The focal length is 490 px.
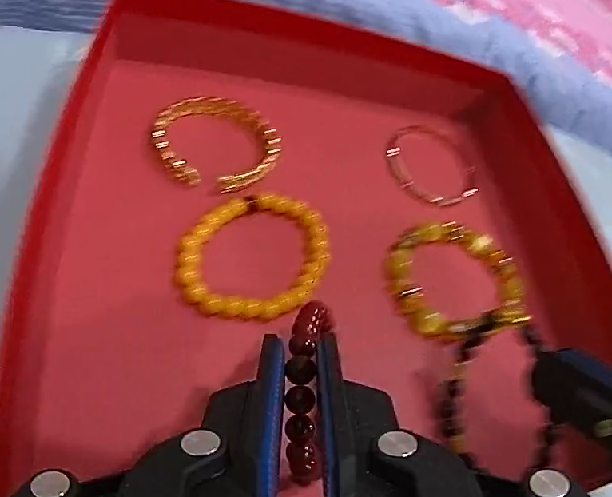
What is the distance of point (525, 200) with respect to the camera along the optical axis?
0.263 metres

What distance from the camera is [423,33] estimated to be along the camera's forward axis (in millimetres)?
329

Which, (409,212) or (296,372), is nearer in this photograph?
(296,372)

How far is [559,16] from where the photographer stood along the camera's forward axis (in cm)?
49.4

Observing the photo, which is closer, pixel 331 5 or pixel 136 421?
pixel 136 421

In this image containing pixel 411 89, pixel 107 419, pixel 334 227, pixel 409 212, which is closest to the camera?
pixel 107 419

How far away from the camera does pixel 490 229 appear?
26.2 centimetres

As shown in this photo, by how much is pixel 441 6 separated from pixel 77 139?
30.4 centimetres

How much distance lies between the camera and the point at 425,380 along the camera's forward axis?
0.195 m

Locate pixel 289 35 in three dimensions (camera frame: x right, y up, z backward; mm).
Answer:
(-9, 115, -248)

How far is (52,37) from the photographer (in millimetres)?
241

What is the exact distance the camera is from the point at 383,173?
25.9cm

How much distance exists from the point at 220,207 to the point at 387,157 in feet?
0.351

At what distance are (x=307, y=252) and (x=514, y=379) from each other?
11.4 cm

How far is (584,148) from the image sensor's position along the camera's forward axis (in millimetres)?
369

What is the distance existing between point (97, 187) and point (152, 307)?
0.199ft

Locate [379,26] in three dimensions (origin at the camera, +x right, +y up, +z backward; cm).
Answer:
(5.3, 15.6, -31.9)

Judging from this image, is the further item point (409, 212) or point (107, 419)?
point (409, 212)

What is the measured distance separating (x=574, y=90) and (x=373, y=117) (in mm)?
234

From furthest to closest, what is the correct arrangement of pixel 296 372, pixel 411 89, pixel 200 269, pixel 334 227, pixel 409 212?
pixel 411 89 > pixel 409 212 > pixel 334 227 > pixel 200 269 > pixel 296 372

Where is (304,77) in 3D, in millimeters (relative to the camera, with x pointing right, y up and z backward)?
(-1, 98, -271)

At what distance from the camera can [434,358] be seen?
20.3 centimetres

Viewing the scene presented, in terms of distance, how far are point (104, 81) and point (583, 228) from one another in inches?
10.03
